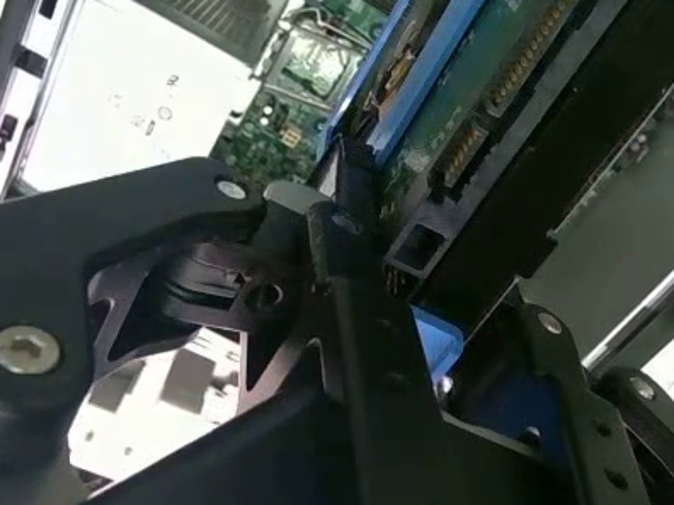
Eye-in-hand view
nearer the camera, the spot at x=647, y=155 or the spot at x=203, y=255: the spot at x=203, y=255
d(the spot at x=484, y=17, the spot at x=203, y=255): 65 millimetres
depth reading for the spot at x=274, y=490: 70 millimetres
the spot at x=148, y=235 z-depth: 92 millimetres
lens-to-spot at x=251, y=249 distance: 109 millimetres
